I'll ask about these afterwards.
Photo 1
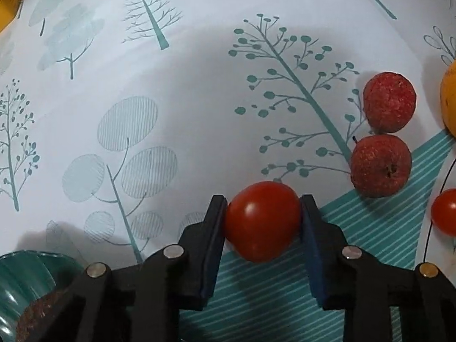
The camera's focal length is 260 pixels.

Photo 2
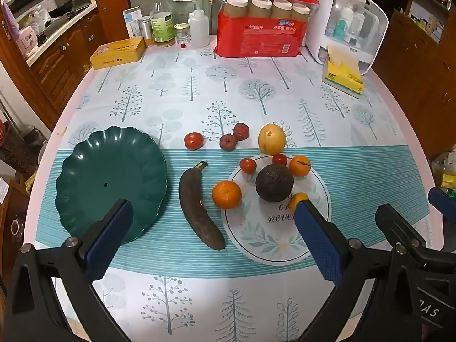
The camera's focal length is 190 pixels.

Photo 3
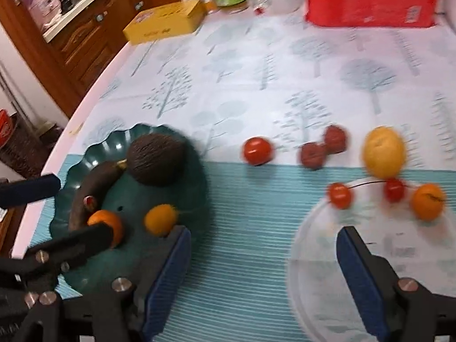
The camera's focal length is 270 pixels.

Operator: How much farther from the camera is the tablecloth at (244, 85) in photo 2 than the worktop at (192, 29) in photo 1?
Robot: 305 millimeters
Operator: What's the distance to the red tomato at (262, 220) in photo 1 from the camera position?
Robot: 99 millimeters
